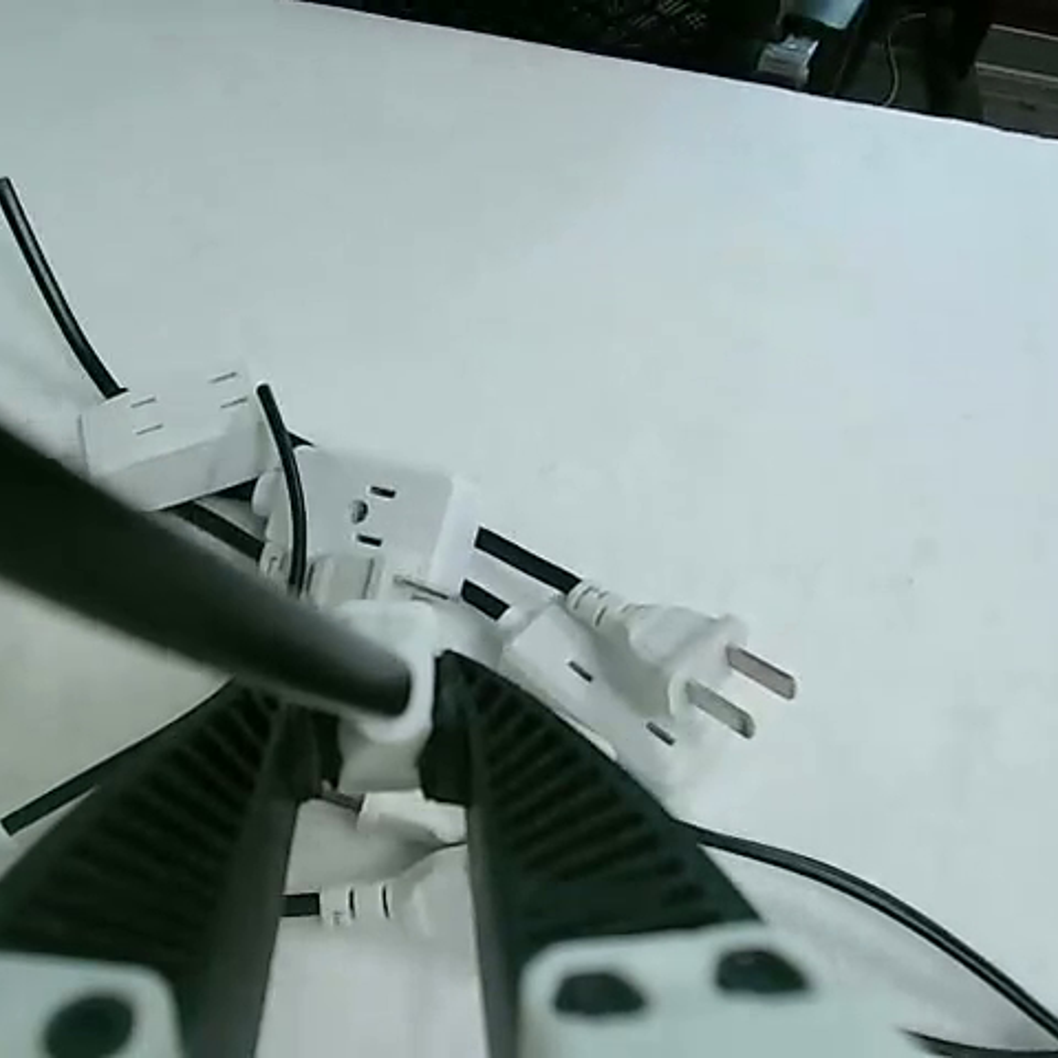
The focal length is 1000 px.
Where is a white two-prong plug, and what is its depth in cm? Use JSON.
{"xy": [671, 651], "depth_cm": 21.2}
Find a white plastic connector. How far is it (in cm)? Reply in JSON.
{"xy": [173, 446], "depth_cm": 25.0}
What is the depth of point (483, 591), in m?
0.252
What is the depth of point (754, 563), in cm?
26.5
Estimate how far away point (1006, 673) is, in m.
0.247
